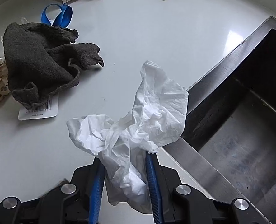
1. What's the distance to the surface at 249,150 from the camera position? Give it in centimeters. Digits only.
37.6
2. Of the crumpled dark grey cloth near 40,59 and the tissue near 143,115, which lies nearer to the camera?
tissue
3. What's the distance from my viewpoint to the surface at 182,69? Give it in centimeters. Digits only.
24.7
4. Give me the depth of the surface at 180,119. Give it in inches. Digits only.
4.6
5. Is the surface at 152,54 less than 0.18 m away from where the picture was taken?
No.
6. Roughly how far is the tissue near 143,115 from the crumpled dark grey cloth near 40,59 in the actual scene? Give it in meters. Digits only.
0.150
